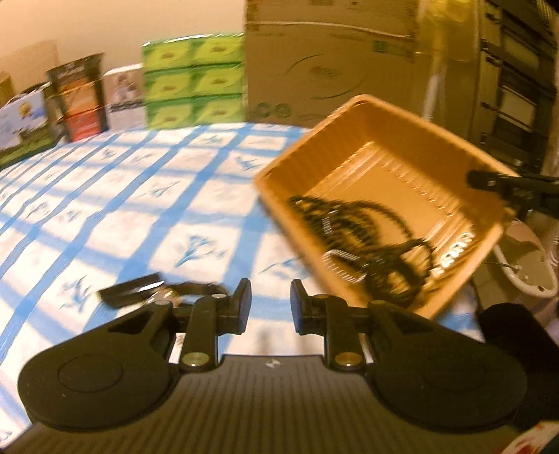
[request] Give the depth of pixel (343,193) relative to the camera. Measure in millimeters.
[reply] 340
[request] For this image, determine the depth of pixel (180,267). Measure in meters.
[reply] 0.266
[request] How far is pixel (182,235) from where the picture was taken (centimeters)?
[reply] 30.6
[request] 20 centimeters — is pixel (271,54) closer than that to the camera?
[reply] No
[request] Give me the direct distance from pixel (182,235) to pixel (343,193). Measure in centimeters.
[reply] 21.6
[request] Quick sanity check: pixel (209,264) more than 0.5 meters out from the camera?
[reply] No
